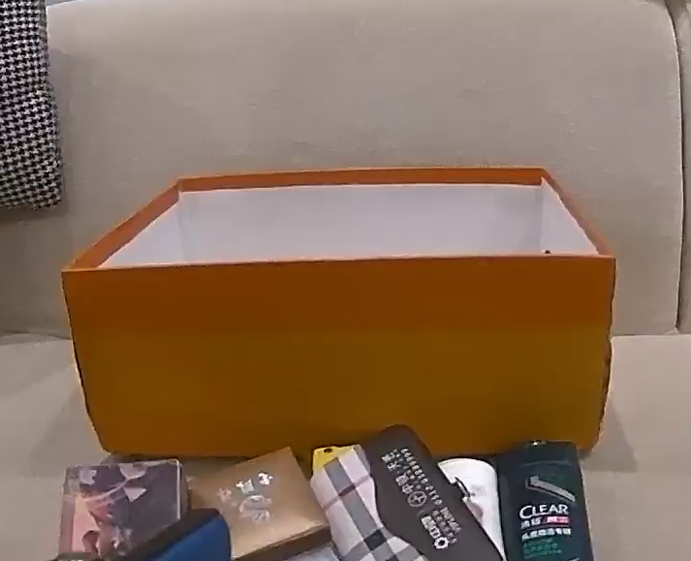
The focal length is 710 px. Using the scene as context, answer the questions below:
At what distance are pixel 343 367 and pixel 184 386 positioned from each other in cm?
9.2

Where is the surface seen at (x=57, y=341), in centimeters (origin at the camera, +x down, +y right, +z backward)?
(4.8, -25.4, -61.1)

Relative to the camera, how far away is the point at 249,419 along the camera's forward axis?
411 millimetres

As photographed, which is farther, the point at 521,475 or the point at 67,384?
the point at 67,384

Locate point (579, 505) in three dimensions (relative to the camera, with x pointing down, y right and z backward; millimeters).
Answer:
(108, 110, -329)

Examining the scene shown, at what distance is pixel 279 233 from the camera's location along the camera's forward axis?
0.581m

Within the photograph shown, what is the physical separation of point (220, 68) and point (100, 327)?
0.286m

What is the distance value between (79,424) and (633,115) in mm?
484

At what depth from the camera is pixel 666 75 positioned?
55.6cm

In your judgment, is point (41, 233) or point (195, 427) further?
point (41, 233)

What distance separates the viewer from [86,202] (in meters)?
0.620

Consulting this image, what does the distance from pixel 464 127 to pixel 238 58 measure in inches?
7.75

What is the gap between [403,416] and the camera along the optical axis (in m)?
0.399

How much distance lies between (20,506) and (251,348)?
18.5 cm

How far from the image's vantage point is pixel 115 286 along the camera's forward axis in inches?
15.25

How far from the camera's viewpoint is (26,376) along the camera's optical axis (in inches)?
21.92

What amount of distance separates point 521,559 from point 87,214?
47.6 cm

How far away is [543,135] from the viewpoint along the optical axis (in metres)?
0.571

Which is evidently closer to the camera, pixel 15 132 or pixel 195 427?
pixel 195 427

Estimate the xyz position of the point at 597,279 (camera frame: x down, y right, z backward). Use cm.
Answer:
(-0.1, 12.7, -35.9)

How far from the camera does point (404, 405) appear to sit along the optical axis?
1.300ft
